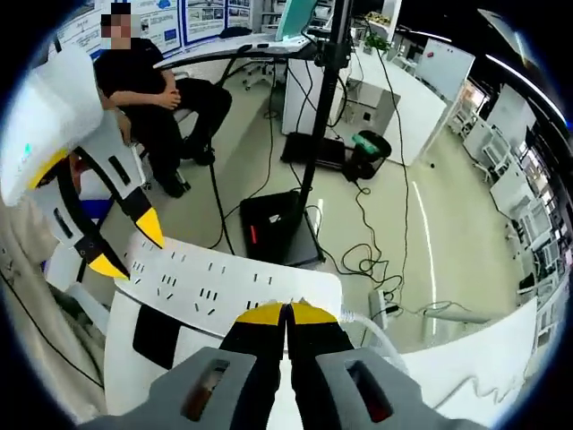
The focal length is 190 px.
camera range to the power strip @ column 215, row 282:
14.6 centimeters.
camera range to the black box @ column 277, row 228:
94.9 centimeters.
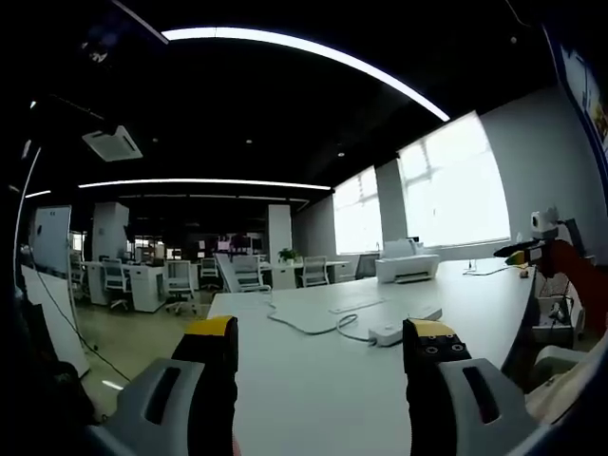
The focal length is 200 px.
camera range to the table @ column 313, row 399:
21.4 centimeters.
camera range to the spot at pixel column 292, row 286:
323.5 centimeters.
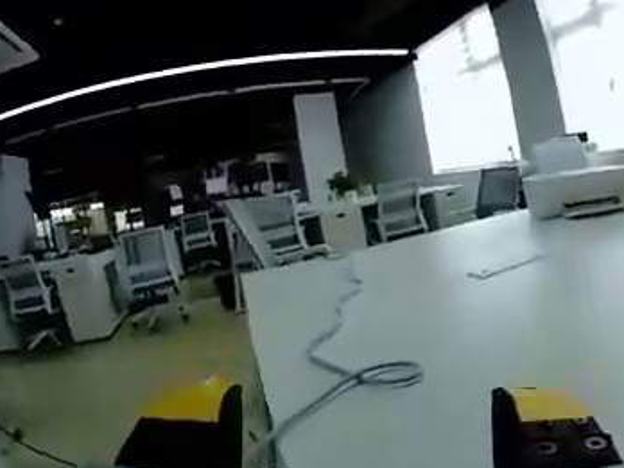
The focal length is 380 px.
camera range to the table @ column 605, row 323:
36.8 centimeters.
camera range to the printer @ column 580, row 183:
104.5 centimeters.
